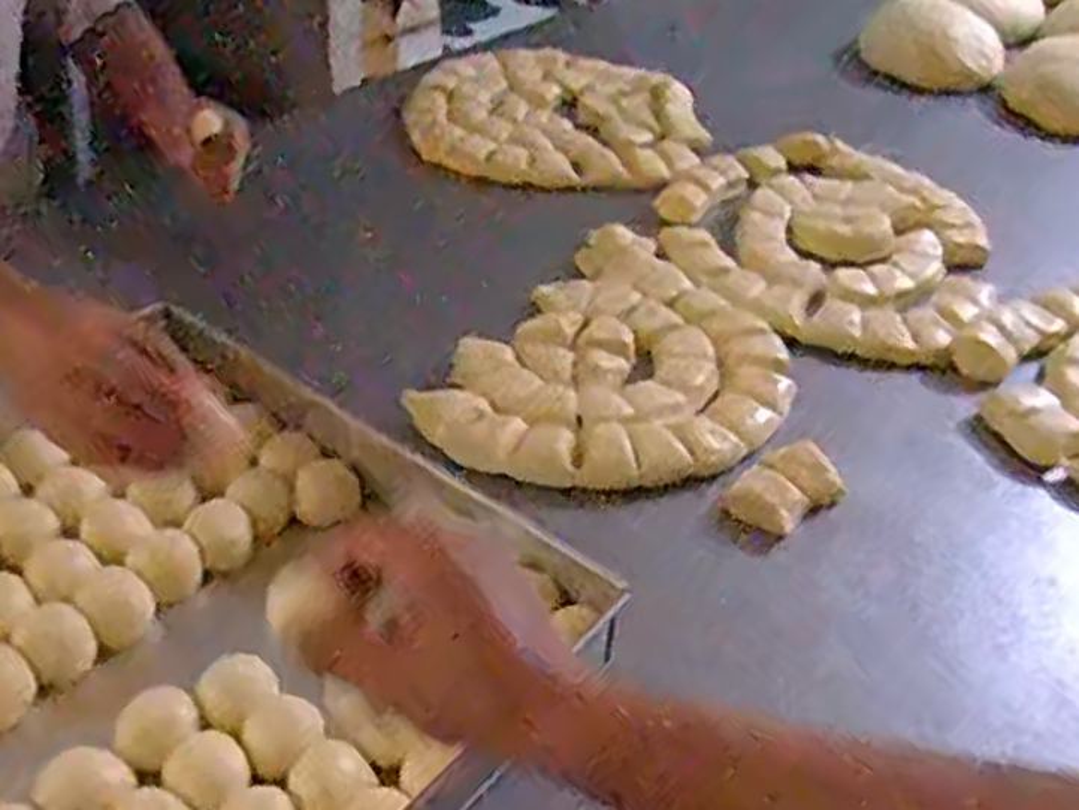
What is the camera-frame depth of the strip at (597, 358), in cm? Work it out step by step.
Edge pixels: (477, 470), (707, 286)
True size parallel to the image plane: about 22.1 cm
Size in pixels = sqrt((707 - 477)^2 + (470 - 286)^2) = 295 px
Focal length: about 1100 px
Distance from the camera = focal length * true size / size in pixels = 1100 * 22.1 / 295 = 82.4 cm
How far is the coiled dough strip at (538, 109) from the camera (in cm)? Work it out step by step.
Edge pixels: (401, 117), (699, 117)
True size parallel to the image plane: about 30.5 cm
Size in pixels = 699 - 401 = 298 px
Distance from the camera = focal length * true size / size in pixels = 1100 * 30.5 / 298 = 112.6 cm
